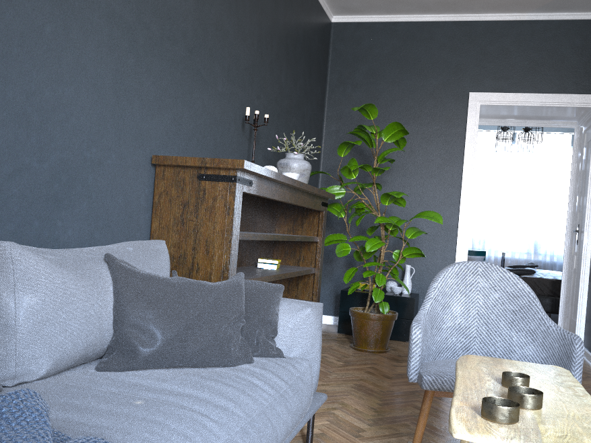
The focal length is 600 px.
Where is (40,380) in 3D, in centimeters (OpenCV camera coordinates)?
(-69, 43, 162)

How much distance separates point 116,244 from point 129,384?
695mm

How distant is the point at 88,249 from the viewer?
1.97 m

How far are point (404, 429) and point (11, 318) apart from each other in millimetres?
1851

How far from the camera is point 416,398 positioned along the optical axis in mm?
3298

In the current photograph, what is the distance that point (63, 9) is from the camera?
7.02ft

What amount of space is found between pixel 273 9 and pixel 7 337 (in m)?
3.29

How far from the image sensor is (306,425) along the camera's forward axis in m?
2.69

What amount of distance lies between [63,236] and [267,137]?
90.9 inches

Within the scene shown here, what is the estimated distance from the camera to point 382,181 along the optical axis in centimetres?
571

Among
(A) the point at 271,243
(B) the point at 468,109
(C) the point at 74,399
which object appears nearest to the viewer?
(C) the point at 74,399

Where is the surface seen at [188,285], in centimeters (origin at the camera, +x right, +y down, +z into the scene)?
(-34, 21, 191)

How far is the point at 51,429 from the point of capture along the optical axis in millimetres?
1190

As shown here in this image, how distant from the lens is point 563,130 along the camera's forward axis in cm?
972

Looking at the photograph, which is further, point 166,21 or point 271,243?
point 271,243

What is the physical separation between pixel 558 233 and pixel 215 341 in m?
8.75

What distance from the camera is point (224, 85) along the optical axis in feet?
11.6

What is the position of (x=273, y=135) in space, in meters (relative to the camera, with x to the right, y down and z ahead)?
(-0.16, -0.64, 4.45)

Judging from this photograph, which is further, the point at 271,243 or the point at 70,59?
the point at 271,243

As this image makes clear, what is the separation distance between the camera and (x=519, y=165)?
963 centimetres

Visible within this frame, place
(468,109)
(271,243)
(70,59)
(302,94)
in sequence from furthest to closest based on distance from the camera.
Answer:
(468,109), (302,94), (271,243), (70,59)

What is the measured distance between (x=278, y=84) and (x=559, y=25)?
8.93ft
